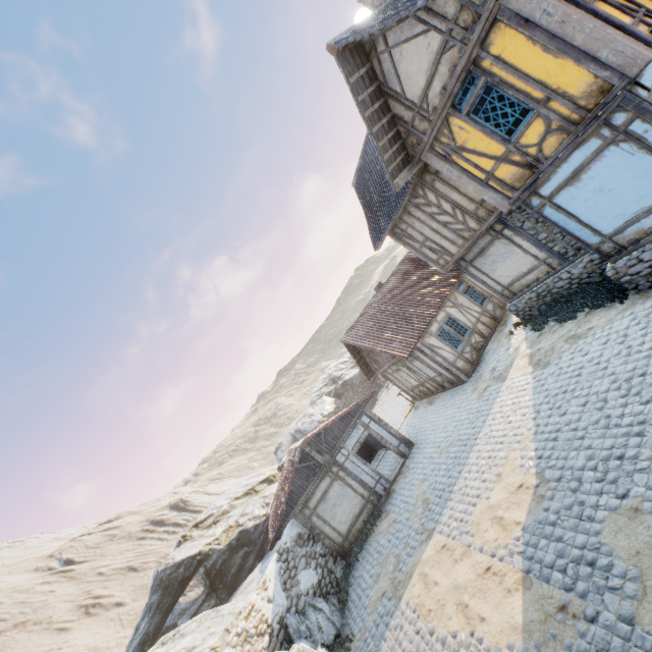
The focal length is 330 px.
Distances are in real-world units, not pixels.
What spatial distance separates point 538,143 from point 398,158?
354 cm

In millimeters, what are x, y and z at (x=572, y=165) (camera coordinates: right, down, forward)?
(5796, -3780, 7680)

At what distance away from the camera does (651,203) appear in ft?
24.0

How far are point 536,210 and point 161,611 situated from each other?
97.2 ft

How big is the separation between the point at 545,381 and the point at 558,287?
13.2 feet

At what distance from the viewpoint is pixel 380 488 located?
49.2ft

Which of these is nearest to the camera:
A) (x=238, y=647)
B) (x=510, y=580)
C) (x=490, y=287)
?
(x=510, y=580)

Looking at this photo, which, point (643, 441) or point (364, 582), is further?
point (364, 582)

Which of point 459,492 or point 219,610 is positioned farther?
point 219,610

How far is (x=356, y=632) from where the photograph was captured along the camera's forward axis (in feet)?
32.8

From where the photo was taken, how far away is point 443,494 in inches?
421

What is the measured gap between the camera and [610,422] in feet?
22.3

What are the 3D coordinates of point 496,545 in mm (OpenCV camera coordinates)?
(3848, 4951, 7352)

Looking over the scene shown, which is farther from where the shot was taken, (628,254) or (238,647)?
(238,647)

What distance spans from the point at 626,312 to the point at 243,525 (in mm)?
25061

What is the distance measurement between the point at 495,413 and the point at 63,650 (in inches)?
1828

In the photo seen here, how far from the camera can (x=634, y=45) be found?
5.95 m

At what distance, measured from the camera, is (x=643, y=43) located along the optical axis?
5.99 m

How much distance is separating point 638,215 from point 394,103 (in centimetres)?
666

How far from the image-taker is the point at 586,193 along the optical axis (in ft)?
26.0

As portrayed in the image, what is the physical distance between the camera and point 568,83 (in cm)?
674

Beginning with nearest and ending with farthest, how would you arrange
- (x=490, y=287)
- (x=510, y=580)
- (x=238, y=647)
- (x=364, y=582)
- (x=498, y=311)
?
(x=510, y=580)
(x=238, y=647)
(x=364, y=582)
(x=490, y=287)
(x=498, y=311)

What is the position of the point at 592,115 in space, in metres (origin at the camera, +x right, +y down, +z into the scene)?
(5.59, -4.42, 6.84)
